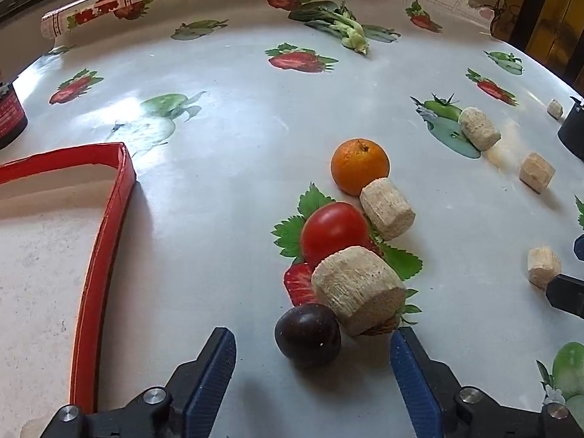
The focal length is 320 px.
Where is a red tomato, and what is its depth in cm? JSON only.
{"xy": [334, 233], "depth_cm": 14.5}
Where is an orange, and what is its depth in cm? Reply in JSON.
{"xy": [360, 166], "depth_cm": 17.2}
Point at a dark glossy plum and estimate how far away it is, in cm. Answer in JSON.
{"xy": [308, 334], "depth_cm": 11.8}
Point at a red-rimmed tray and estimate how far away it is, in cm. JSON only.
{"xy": [102, 243], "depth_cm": 12.5}
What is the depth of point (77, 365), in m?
0.09
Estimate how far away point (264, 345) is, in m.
0.14
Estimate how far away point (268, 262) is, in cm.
16.0
